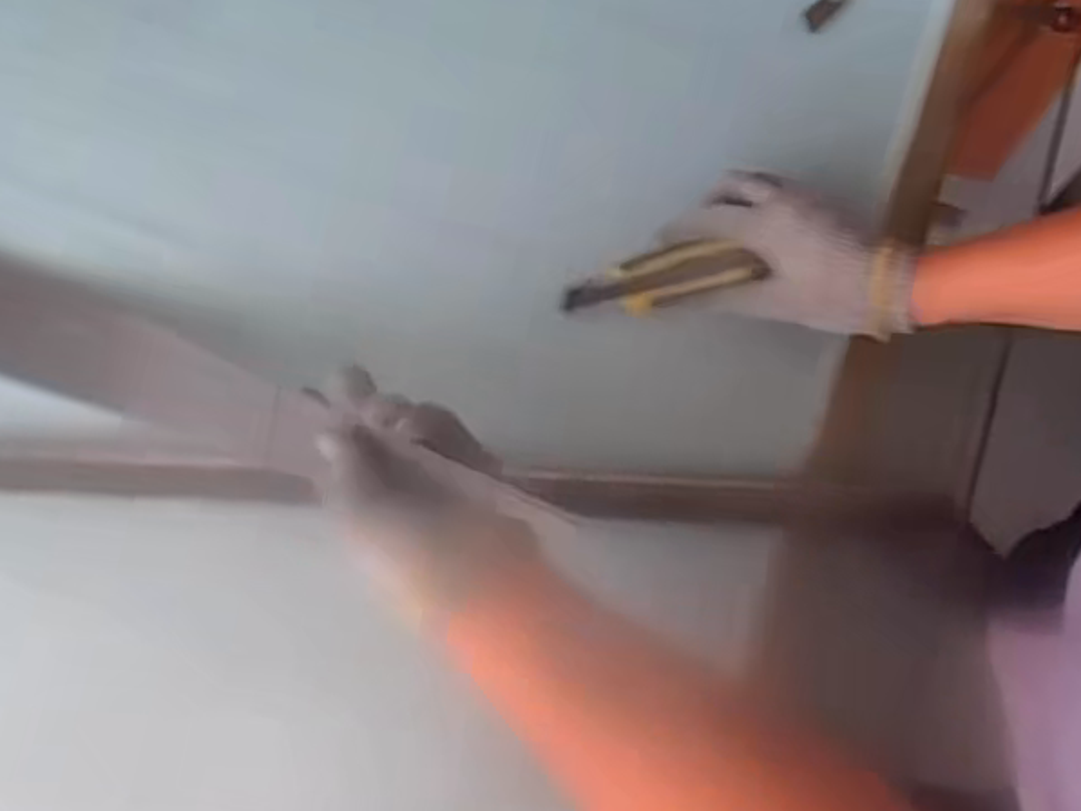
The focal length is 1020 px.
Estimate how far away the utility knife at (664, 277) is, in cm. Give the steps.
Edges: (559, 309), (756, 257)
Real span parallel to the image plane ≈ 12.7 cm
Span in pixels = √((756 − 559)² + (309 − 257)²) = 204 px
Distance = focal length × real span / span in pixels = 1020 × 12.7 / 204 = 63.5 cm
